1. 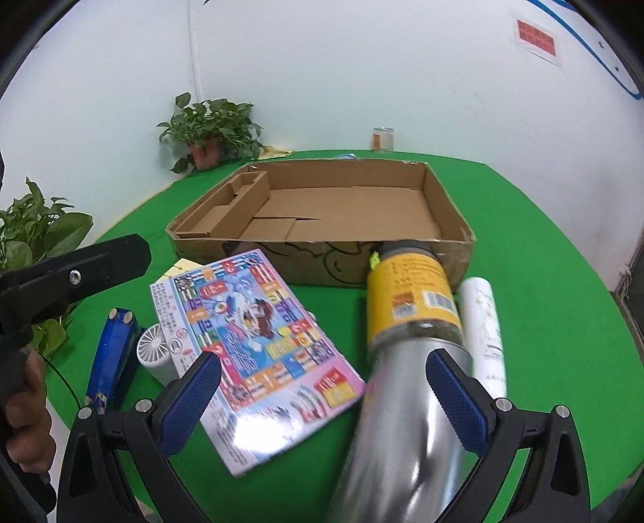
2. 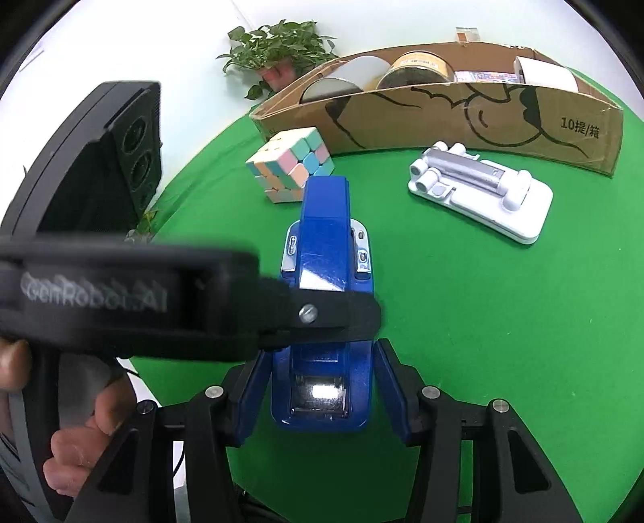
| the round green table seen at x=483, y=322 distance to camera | 10.2 centimeters |
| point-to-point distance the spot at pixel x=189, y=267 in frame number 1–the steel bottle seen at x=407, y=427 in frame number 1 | 31.2 centimeters |
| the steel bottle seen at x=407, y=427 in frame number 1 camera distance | 13.0 centimeters |
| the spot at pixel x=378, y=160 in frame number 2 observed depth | 20.9 centimeters |
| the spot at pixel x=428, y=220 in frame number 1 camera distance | 43.1 centimeters |
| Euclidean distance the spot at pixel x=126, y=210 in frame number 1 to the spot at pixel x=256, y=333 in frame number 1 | 93.5 centimeters |
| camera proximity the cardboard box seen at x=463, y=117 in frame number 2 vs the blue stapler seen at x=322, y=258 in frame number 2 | the blue stapler |
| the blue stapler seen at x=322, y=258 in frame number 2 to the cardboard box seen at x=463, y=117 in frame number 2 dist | 16.1 centimeters |
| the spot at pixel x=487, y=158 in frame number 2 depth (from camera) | 15.2 centimeters |
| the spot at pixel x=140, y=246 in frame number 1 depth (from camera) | 10.9 centimeters |
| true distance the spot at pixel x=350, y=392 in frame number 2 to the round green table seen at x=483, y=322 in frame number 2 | 7.3 centimeters |
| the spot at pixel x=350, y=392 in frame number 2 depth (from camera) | 10.1 centimeters |
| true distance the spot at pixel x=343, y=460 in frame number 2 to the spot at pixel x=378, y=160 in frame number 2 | 23.2 centimeters |
